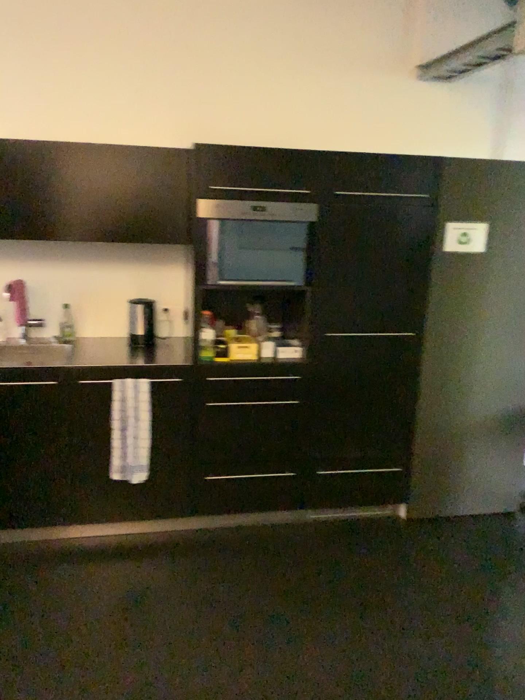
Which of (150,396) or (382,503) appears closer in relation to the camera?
(150,396)

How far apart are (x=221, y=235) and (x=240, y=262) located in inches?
5.9

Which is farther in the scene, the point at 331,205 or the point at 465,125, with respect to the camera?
the point at 465,125

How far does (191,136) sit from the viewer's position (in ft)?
10.0

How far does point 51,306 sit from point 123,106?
110 cm

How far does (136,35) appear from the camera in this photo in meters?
2.89

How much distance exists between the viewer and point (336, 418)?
9.65ft

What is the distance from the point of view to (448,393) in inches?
120

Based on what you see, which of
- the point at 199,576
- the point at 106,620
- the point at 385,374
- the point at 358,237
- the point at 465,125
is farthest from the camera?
the point at 465,125

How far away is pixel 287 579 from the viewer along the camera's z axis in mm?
2588

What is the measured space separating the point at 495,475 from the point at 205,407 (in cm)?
169

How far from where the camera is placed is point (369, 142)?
128 inches

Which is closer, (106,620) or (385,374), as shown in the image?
(106,620)

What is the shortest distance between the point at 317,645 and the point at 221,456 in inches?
38.3

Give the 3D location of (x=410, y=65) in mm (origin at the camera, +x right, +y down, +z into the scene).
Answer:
(825, -1535, 3215)

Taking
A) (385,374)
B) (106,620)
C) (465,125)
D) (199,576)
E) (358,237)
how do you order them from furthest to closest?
(465,125) → (385,374) → (358,237) → (199,576) → (106,620)

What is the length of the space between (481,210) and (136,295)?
1838mm

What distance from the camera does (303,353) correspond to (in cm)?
284

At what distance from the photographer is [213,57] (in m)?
3.00

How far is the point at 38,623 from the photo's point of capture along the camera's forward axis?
2.24 metres

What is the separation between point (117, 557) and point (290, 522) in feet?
2.89

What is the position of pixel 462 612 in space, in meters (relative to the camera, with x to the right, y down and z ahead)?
(0.83, 1.12, 2.41)

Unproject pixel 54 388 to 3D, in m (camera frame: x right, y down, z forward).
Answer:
(-0.93, 0.21, 2.62)
